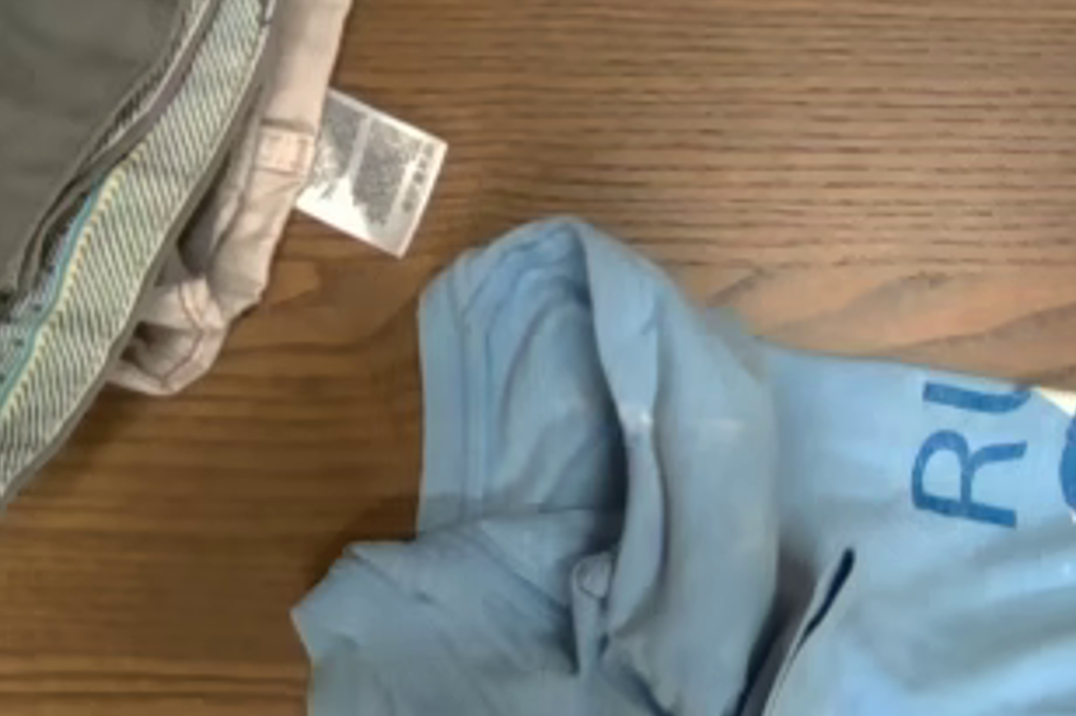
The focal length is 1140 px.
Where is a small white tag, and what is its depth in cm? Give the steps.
Position in the image: (372, 176)
Endpoints: (314, 149), (425, 201)
Span in the image = √((425 - 314)² + (201 - 149)²) = 123 px
Physical span ≈ 3.6 cm
Distance = focal length × physical span / span in the image = 1140 × 3.6 / 123 = 33.4 cm
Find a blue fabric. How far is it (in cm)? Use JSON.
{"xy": [777, 619], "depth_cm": 29.4}
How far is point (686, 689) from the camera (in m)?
0.29
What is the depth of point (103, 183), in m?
0.28
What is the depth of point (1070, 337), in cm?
33.6
